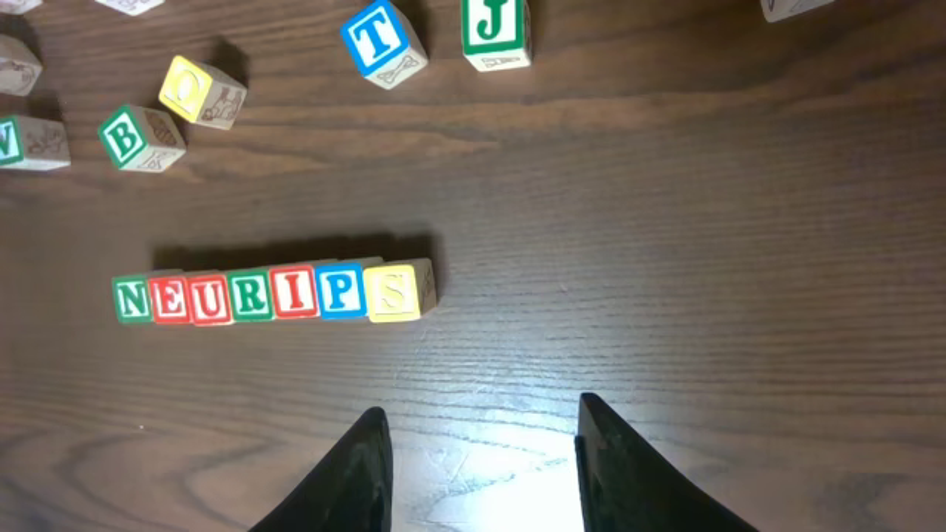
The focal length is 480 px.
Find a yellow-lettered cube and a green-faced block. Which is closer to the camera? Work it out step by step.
Yellow-lettered cube: at (399, 281), depth ≈ 25.7 cm
Green-faced block: at (252, 296), depth ≈ 28.3 cm
Compare the depths: 25.7 < 28.3
Closer: yellow-lettered cube
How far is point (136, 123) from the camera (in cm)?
28.9
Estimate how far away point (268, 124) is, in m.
0.299
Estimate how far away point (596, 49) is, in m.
0.246
